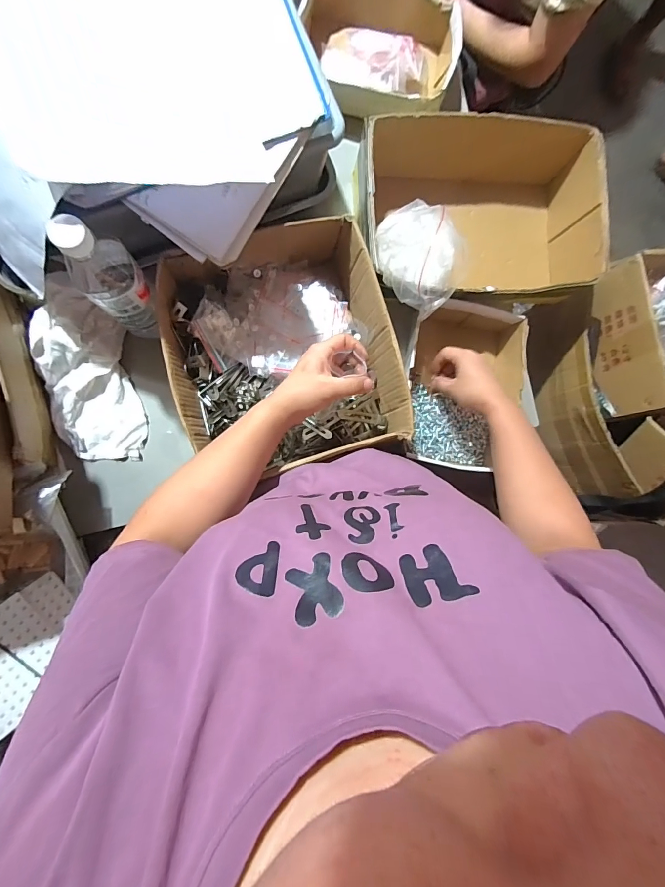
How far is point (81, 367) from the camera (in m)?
0.50
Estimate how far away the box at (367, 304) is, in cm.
50.2
